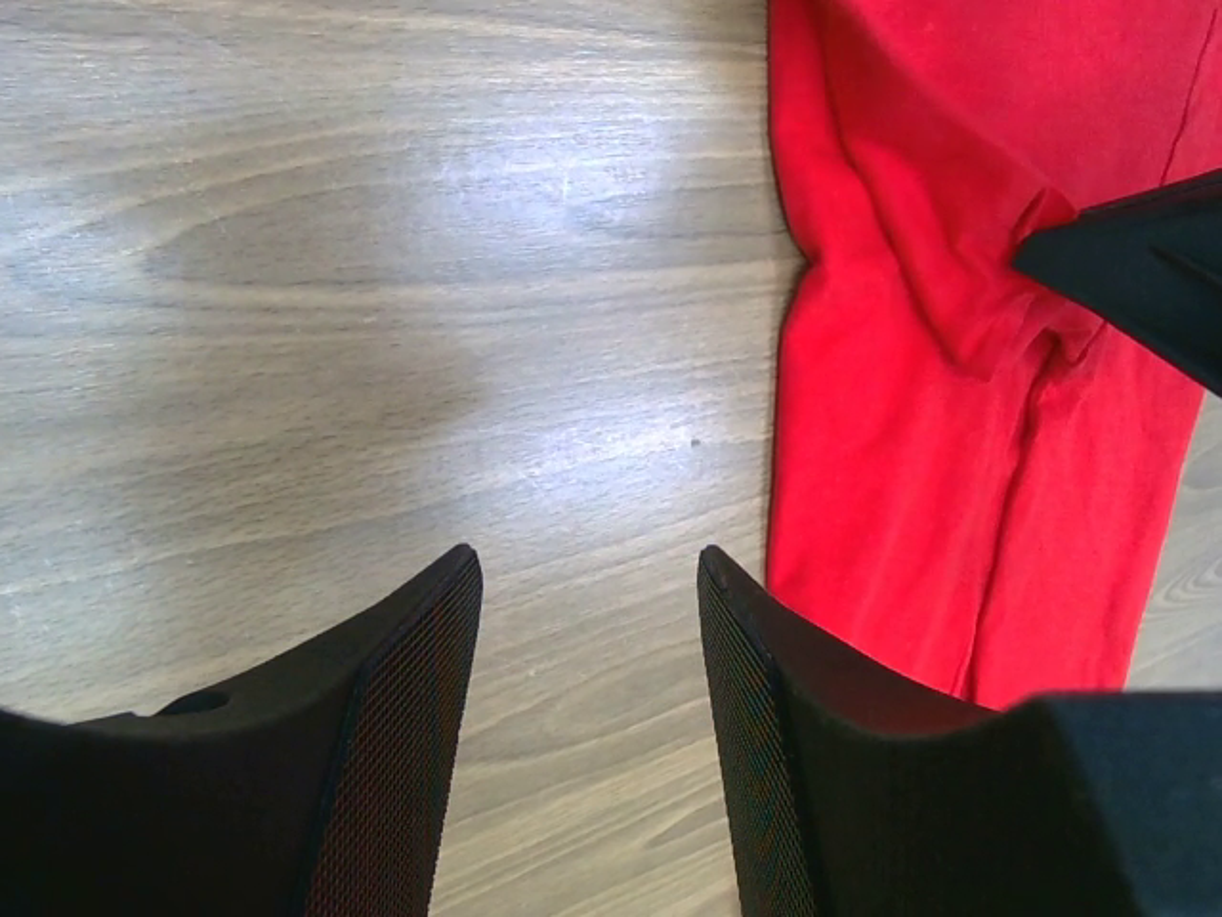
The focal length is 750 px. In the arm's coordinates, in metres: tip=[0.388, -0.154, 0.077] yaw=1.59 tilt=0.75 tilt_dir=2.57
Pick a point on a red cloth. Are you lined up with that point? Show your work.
Red cloth: at (982, 444)
Spot straight below the gripper: (488, 484)
Gap right in the picture ≈ 0.189 m
Gap up in the picture ≈ -0.010 m (measured parallel to the ground, though from here the point appears above the landing spot)
Picture right, in the arm's axes = (cos(yaw), sin(yaw)) = (cos(1.59), sin(1.59)) = (-0.019, 1.000)
Picture up, in the arm's axes = (-sin(yaw), cos(yaw)) = (-1.000, -0.019)
Move = gap right × picture right + gap up × picture up = 0.189 × (-0.019, 1.000) + (-0.010) × (-1.000, -0.019) = (0.006, 0.189) m
Goal = tip + move = (0.388, -0.154) + (0.006, 0.189) = (0.394, 0.035) m
Length of the move = √(0.006² + 0.189²) = 0.189 m
Lined up (within 0.02 m)? 0.189 ≥ 0.02, so no
